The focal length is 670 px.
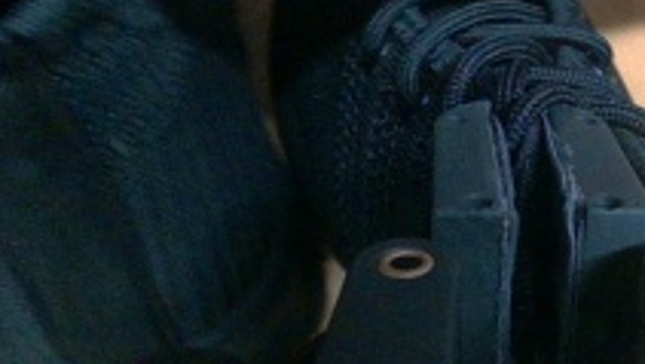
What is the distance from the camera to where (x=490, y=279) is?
0.079m

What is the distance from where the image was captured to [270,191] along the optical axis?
0.146 metres

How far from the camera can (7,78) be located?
9.4cm

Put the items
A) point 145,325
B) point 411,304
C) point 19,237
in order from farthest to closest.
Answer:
point 145,325, point 19,237, point 411,304

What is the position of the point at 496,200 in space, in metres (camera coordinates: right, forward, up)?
(0.021, 0.078, -0.002)

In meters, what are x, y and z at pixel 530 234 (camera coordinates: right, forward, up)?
(0.029, 0.090, -0.007)

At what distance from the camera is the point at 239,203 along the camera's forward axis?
14.2 cm

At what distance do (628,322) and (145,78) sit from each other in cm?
8.1

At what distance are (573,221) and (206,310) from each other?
8.9 centimetres

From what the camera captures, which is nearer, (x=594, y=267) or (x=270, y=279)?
(x=594, y=267)

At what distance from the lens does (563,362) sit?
81 mm

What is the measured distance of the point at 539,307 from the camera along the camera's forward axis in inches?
3.41

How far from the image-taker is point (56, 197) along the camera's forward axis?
0.367 ft

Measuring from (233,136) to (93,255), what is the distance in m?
0.033

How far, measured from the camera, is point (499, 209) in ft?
0.251

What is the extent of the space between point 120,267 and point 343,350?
7.5 centimetres

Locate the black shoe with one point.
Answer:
(417,13)

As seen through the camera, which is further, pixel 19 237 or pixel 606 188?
pixel 19 237
